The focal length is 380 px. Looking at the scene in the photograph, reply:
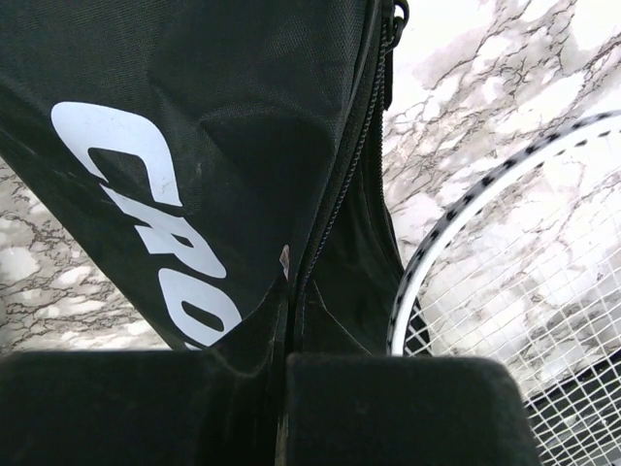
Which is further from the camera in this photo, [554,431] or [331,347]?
[554,431]

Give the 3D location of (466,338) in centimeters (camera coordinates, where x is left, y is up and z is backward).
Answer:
(-13.8, -9.1, -34.1)

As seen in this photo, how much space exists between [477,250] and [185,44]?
0.838 feet

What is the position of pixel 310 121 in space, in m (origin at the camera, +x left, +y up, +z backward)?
(0.002, 0.057, -0.187)

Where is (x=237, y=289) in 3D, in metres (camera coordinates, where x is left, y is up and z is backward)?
(0.049, -0.034, -0.246)

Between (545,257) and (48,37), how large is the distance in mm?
376

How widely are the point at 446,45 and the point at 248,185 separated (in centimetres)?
15.8

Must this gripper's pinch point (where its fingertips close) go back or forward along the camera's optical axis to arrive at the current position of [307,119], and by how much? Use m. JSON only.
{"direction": "forward", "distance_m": 0.039}

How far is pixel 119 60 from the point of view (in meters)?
0.182

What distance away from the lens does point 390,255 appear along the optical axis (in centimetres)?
28.9

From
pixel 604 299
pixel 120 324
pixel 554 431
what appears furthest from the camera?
pixel 554 431

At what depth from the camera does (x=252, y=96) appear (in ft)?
0.628

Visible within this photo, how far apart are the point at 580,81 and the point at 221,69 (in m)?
0.259

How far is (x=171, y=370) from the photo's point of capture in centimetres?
3.3

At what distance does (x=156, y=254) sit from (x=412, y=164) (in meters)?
0.182

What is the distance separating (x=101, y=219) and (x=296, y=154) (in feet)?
0.404

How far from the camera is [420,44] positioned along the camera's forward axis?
0.239 metres

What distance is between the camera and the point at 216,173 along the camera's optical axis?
211 mm

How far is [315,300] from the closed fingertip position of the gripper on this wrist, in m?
0.034

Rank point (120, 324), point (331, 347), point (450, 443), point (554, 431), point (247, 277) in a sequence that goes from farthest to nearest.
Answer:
point (554, 431)
point (120, 324)
point (247, 277)
point (331, 347)
point (450, 443)

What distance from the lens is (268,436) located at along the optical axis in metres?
0.065

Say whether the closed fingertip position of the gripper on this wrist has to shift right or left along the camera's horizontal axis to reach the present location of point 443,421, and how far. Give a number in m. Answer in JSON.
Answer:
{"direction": "right", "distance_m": 0.017}

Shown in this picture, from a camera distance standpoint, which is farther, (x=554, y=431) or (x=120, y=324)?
(x=554, y=431)

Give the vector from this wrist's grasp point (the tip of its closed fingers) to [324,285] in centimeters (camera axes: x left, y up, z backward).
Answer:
(-1.5, -1.7, -13.1)

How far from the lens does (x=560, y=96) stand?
10.87 inches

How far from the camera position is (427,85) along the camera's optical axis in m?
0.250

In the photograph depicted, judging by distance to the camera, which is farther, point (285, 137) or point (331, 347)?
point (285, 137)
